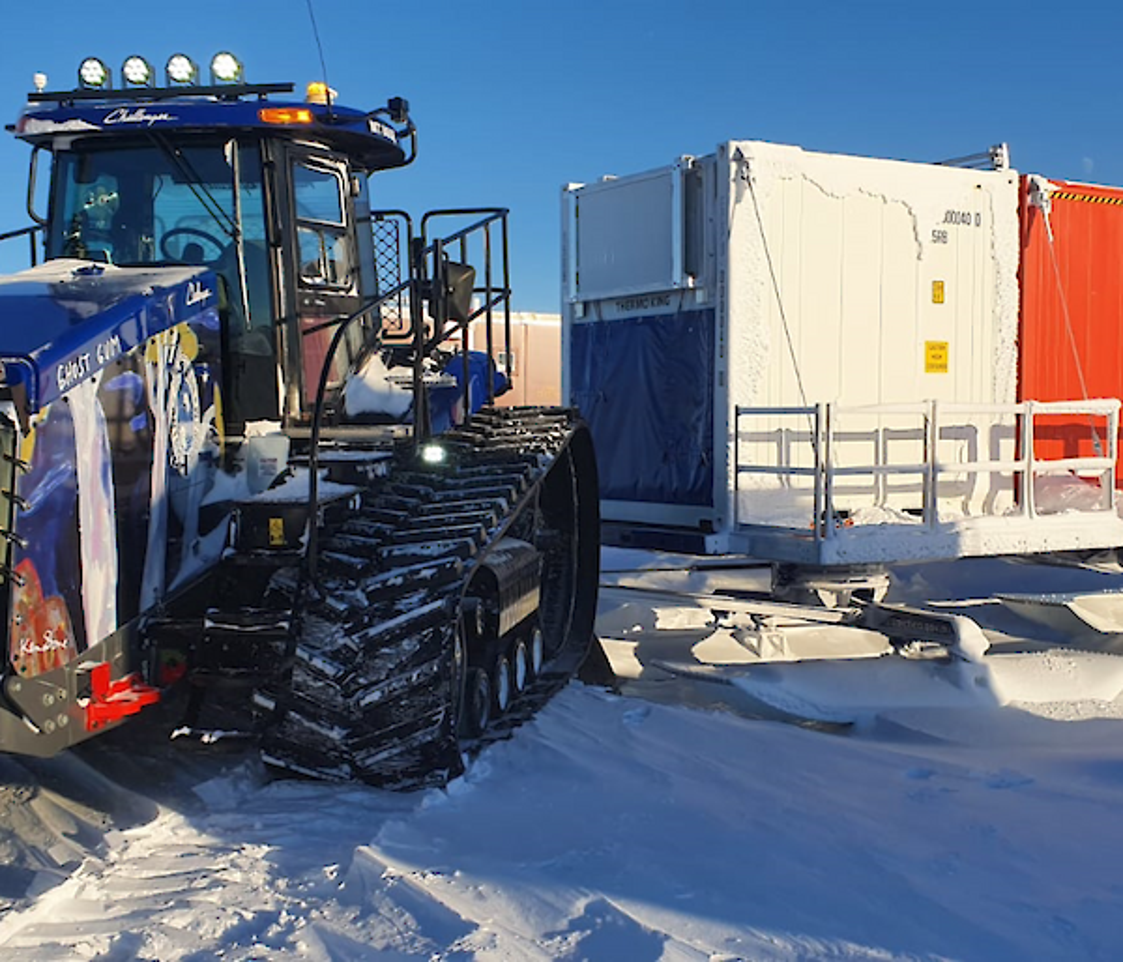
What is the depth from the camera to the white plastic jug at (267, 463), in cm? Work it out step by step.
Edge pixels: (260, 424), (260, 492)
Actual span across the line of sight ~ 27.7 cm
Apparent span = 492 - 424 = 68 px
Focal length ~ 1220 px
Depth = focal length * actual span / apparent span = 1220 * 27.7 / 68 = 497.0 cm
